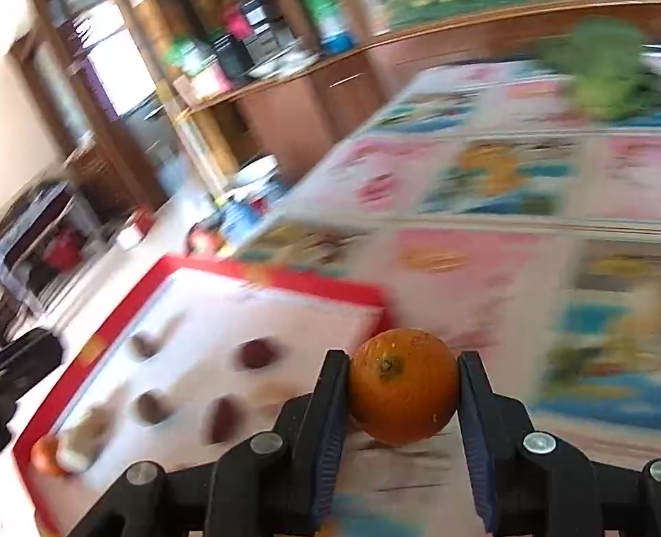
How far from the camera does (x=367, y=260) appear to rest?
324 mm

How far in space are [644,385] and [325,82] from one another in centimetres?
144.1

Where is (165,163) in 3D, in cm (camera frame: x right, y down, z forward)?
(-155.2, -93.7, 365.1)

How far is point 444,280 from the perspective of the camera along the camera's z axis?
0.886ft

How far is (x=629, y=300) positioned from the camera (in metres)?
0.188

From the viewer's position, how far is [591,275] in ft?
0.702

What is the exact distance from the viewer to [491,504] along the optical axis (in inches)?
2.45

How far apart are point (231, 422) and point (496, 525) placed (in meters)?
0.204

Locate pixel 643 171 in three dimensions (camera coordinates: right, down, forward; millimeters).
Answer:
(235, -74, 252)

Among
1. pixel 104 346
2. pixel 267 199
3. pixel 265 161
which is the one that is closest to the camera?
pixel 104 346

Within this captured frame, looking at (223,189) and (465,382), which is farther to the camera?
(223,189)

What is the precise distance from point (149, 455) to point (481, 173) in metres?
0.343

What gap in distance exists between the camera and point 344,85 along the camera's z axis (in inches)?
55.32

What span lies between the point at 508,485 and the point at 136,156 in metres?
3.797

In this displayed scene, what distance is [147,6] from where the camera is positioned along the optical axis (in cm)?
162.1

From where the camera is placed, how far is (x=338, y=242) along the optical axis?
0.359 m

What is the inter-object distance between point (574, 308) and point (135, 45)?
2386mm

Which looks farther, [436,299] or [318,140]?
[318,140]

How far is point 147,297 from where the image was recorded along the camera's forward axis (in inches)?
15.19

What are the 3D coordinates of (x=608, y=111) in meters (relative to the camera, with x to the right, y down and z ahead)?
(0.253, -0.147, 0.312)

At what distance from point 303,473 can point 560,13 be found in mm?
1251

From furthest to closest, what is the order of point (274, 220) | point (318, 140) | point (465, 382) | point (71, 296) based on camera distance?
point (71, 296) → point (318, 140) → point (274, 220) → point (465, 382)

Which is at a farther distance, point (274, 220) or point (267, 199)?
point (267, 199)
